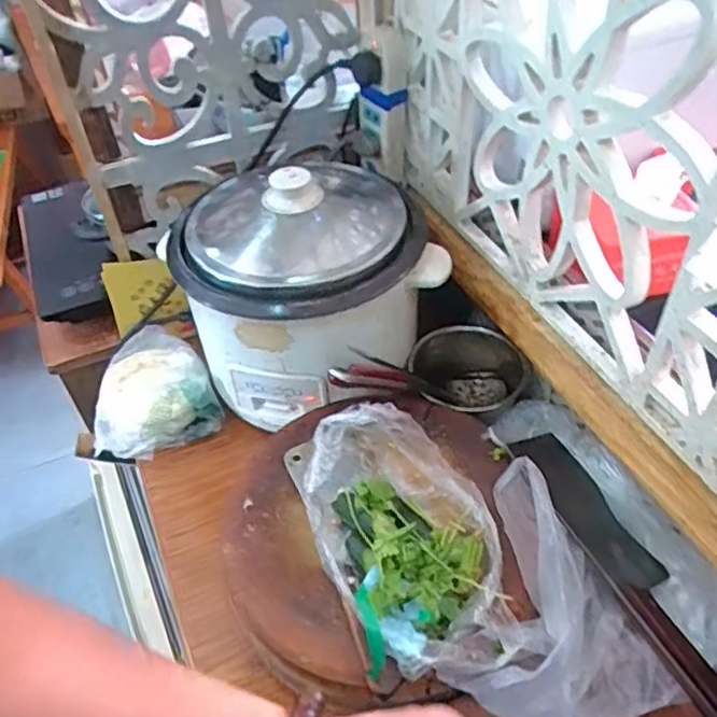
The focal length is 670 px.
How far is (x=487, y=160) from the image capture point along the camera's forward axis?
2.279 feet

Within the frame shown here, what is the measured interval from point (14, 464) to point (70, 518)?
296mm

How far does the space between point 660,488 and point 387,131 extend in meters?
0.512

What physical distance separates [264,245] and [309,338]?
0.130 m

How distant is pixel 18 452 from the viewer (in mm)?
1793

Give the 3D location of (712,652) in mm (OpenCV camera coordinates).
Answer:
(300, 250, 572)

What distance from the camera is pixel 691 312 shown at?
496mm

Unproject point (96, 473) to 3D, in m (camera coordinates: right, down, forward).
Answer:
(-0.373, 0.163, 0.959)

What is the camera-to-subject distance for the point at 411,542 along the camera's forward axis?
1.825ft

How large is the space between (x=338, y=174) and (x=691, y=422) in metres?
0.487

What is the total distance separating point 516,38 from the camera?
1.893ft

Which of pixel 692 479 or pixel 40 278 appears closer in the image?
pixel 692 479

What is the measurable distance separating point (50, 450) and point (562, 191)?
5.160ft

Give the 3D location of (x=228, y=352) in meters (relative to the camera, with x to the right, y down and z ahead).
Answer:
(-0.138, -0.006, 0.717)

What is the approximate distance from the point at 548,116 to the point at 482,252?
0.201 meters

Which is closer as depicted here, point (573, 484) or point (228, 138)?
point (573, 484)

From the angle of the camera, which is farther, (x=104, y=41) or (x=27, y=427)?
(x=27, y=427)

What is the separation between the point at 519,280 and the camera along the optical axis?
70.8cm

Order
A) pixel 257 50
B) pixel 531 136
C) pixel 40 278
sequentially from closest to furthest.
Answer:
pixel 531 136 → pixel 257 50 → pixel 40 278

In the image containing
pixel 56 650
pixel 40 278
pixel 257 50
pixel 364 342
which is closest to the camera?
pixel 56 650

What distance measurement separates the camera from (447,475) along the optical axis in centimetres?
58.8

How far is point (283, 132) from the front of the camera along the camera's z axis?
82.4cm

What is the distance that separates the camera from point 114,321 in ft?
3.143
